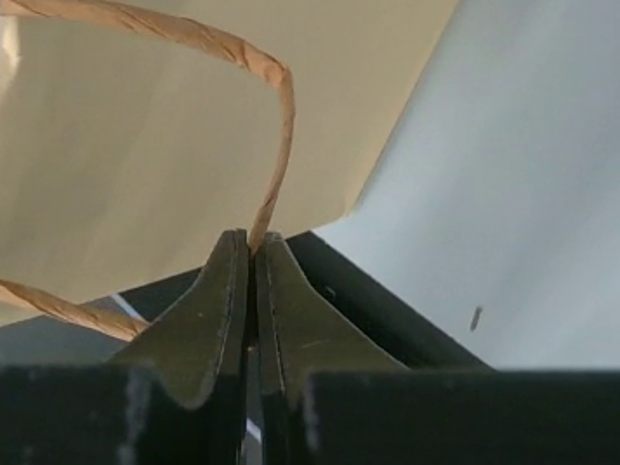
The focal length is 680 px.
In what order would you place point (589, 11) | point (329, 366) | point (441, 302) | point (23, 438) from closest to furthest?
point (23, 438) → point (329, 366) → point (589, 11) → point (441, 302)

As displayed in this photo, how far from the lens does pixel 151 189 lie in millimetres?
239

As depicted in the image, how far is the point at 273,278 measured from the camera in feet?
0.37

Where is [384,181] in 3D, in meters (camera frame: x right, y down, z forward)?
(0.044, -0.031, 0.410)

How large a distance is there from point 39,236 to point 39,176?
24mm

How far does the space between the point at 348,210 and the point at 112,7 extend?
0.872ft

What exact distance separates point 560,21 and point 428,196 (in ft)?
0.39

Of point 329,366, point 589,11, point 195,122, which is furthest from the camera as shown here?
point 589,11

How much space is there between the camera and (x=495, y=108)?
0.36 metres

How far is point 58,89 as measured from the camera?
17.8 centimetres

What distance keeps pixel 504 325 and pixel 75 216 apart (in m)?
0.26

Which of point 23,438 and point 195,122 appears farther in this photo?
point 195,122

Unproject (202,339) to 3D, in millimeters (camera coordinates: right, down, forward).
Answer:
(-14, 14, 88)

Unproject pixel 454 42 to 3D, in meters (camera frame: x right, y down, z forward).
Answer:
(0.077, -0.103, 0.364)

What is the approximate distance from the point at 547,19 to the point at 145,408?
0.34 meters

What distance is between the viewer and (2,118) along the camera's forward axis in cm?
17.1

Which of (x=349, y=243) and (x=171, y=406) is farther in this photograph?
(x=349, y=243)

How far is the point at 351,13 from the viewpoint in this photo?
0.917 feet

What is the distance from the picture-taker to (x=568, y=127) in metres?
0.35

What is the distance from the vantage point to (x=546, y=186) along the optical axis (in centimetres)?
36.0

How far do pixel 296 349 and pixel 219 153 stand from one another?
7.09 inches

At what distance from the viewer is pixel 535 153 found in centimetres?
35.8

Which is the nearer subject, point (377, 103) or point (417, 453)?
point (417, 453)
